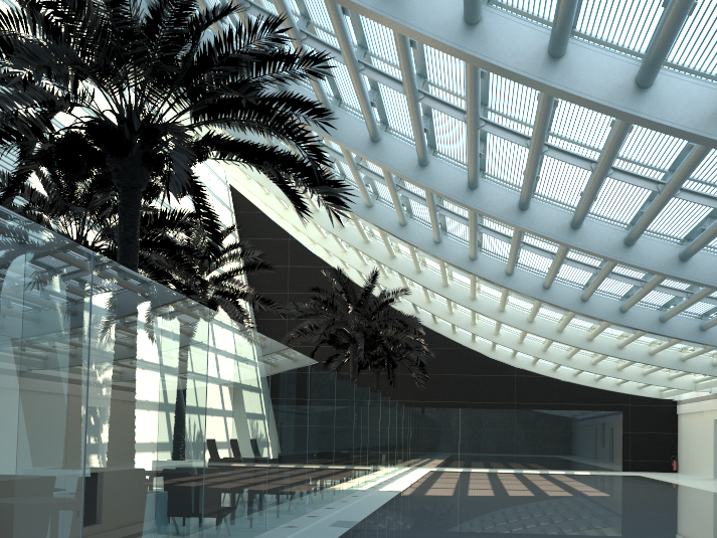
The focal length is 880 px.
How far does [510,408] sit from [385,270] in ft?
31.8

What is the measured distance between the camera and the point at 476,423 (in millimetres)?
37683

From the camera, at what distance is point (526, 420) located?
37.4m

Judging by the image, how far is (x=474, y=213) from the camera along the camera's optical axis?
56.2ft

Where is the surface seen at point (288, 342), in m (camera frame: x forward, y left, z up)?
(28.64, 2.28, -2.40)

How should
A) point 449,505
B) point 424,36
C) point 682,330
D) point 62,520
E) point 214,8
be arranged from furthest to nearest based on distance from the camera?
point 682,330
point 449,505
point 214,8
point 424,36
point 62,520

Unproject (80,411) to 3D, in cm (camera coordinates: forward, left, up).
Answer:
(632, 198, -103)

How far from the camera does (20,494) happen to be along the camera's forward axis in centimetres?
545

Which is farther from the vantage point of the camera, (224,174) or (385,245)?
(224,174)

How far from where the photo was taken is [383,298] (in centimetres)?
2863

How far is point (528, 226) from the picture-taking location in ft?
50.1

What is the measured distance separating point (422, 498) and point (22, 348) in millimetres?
14969

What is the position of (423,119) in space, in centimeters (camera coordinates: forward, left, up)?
(1431, -105, 234)

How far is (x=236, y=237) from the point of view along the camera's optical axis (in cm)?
4145

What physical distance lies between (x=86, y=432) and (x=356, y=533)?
6.48 m

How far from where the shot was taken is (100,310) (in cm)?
671

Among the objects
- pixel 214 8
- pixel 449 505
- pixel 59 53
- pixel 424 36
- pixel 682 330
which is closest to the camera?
pixel 59 53

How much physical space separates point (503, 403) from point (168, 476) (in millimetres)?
32326

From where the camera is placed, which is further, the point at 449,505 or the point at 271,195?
the point at 271,195

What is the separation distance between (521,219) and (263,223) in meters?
27.7

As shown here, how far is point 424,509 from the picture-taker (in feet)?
53.6

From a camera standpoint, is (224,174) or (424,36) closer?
(424,36)

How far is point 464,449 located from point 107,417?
32.2m
